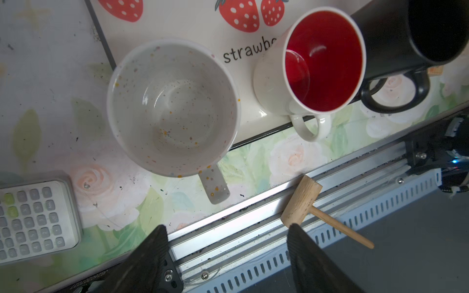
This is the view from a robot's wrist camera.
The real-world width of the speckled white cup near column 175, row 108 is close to 8.8 cm.
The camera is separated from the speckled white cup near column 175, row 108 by 20.2 cm.
